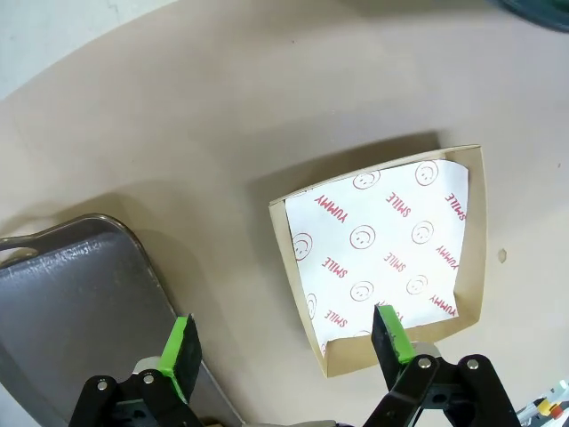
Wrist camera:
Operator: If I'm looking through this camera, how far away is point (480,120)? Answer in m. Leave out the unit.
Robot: 0.185
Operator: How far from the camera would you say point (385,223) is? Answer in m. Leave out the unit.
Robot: 0.204
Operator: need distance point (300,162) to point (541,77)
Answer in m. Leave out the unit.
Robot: 0.206
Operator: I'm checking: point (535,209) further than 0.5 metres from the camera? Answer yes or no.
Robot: no
